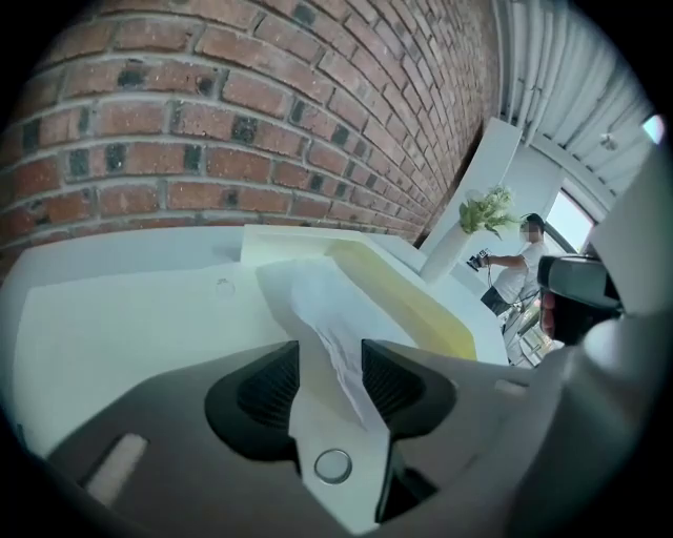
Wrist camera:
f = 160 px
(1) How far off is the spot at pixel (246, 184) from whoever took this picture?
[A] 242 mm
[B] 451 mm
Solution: A
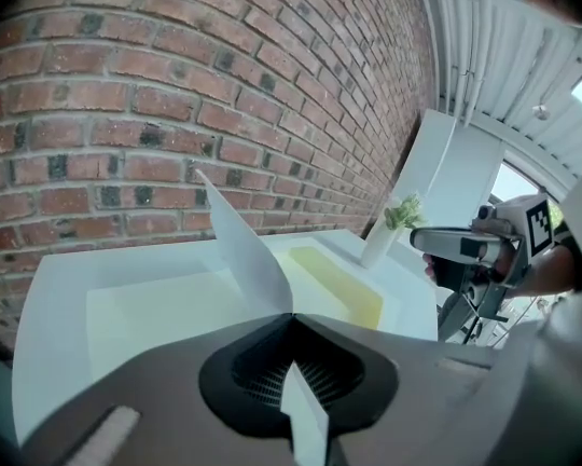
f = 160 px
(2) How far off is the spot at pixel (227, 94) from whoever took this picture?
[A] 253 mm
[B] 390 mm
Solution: A
